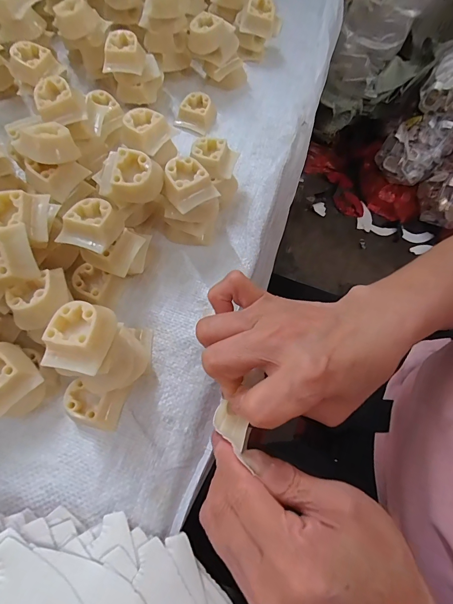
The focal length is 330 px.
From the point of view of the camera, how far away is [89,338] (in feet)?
0.645

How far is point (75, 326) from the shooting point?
0.694 feet

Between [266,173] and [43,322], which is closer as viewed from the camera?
[43,322]

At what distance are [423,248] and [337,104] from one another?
1.859 feet

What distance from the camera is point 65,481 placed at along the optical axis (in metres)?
0.235

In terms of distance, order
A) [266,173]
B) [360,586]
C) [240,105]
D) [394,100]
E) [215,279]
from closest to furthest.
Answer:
[360,586] < [215,279] < [266,173] < [240,105] < [394,100]

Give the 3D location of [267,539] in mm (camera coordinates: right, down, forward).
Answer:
(18, 106, 147)

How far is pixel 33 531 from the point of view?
0.208 m

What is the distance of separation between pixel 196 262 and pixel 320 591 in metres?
0.237

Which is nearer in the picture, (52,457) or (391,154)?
(52,457)

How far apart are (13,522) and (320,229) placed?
1129mm

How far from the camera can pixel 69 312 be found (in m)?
0.206

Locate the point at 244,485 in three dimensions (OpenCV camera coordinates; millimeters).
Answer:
(9, 90, 162)

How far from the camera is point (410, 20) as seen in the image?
0.906m

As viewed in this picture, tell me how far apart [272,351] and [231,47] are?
13.91 inches

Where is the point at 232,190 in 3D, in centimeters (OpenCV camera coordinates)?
(0.6, -10.6, 31.5)

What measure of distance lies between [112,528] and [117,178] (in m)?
0.243

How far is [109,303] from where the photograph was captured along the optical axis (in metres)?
0.284

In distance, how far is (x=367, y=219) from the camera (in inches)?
46.60

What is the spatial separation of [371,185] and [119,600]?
4.280 ft

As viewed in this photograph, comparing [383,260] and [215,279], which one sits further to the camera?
[383,260]

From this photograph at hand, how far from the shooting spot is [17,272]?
0.219 m

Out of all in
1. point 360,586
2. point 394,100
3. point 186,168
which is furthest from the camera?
point 394,100
